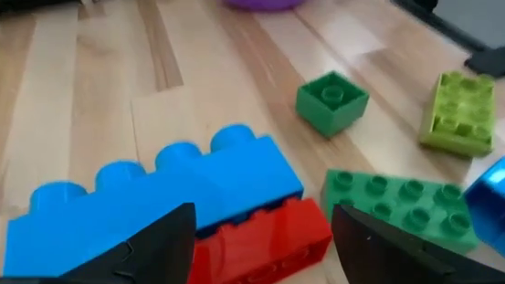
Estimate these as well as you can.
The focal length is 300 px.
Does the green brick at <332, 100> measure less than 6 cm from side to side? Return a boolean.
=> true
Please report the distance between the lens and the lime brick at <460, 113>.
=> 17.3 cm.
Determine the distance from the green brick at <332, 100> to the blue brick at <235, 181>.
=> The distance is about 9.2 cm.
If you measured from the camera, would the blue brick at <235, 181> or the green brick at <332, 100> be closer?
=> It's the blue brick.
